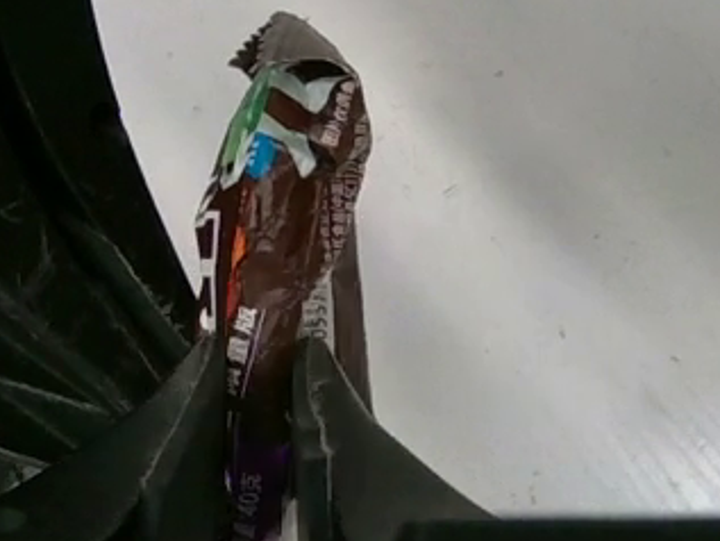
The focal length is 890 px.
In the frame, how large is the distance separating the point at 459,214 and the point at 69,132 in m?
0.204

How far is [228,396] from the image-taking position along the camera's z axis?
0.430ft

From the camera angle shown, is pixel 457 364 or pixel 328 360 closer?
pixel 328 360

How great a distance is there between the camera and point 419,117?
1.125ft

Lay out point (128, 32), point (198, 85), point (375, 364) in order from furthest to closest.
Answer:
point (128, 32), point (198, 85), point (375, 364)

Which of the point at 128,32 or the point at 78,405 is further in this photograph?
the point at 128,32

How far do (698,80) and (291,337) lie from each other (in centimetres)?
19.9

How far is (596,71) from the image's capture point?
0.303m

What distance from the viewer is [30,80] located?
0.449ft

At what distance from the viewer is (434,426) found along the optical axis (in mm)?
333

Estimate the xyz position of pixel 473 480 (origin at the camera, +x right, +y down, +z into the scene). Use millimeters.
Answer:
(40, 75, 324)

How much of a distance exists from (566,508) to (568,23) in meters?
0.164

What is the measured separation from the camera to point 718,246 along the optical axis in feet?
0.915

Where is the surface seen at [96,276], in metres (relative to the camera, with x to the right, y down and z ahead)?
(-0.046, 0.001, 0.153)

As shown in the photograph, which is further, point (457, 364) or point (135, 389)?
point (457, 364)

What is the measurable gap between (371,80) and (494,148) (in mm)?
63

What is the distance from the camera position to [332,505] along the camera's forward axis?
0.262 feet

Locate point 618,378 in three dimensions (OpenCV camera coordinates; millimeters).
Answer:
(84, 35, 295)

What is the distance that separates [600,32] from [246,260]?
0.209 m

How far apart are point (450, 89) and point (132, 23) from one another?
192 millimetres

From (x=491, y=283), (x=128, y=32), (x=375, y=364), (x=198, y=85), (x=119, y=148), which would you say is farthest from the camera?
(x=128, y=32)

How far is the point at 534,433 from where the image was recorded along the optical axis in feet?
1.020

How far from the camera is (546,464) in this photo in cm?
30.8
